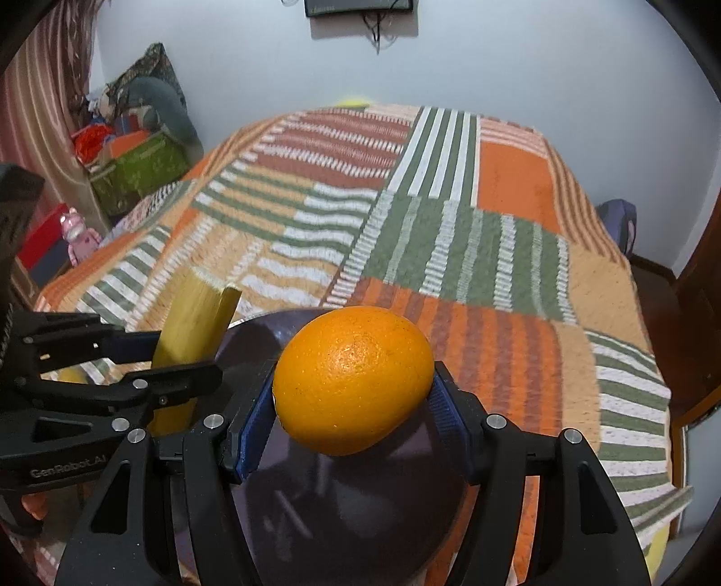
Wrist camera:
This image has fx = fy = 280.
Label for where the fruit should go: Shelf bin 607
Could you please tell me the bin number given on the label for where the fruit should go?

The label says that the fruit should go in shelf bin 607.

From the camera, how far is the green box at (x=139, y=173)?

Around 0.945 m.

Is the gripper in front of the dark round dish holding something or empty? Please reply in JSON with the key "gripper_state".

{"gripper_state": "holding something"}

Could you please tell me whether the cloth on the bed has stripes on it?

Yes, it does.

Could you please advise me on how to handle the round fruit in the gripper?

Hold it gently but firmly around its middle so that it is neither squashed nor dropped.

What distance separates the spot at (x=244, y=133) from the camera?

Around 0.367 m.

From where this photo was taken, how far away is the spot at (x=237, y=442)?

Around 0.068 m.

